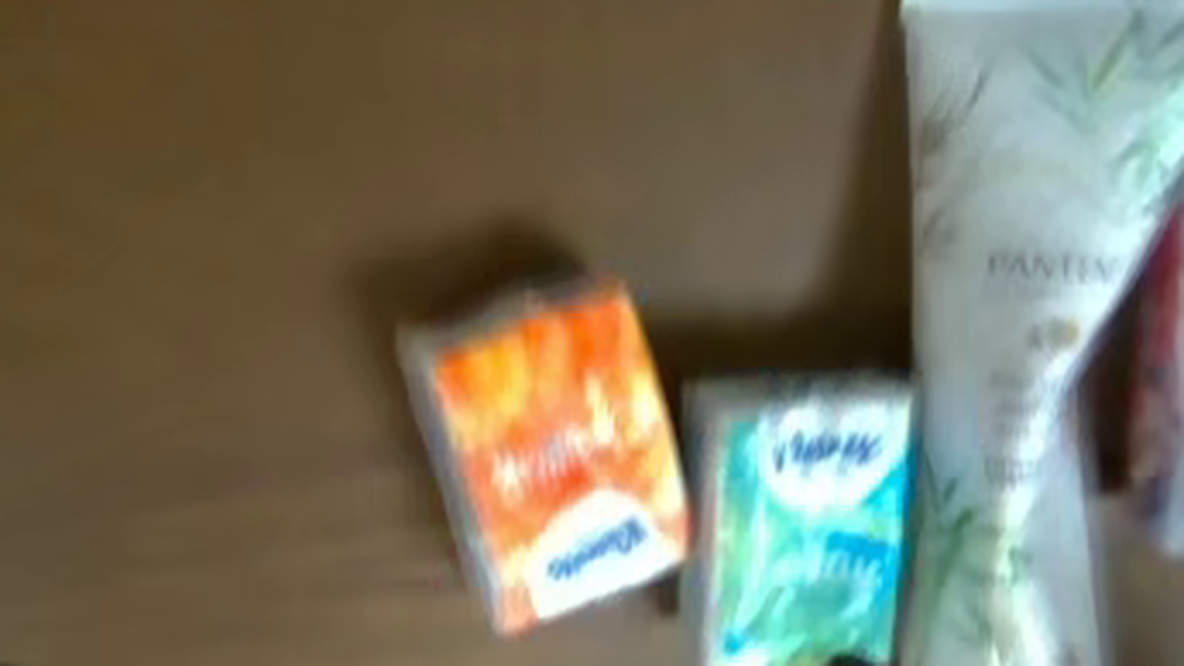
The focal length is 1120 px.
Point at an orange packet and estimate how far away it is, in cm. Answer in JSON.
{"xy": [540, 399], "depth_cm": 25.8}
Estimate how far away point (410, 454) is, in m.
0.285
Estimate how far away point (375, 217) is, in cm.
27.0
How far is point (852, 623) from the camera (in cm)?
27.9
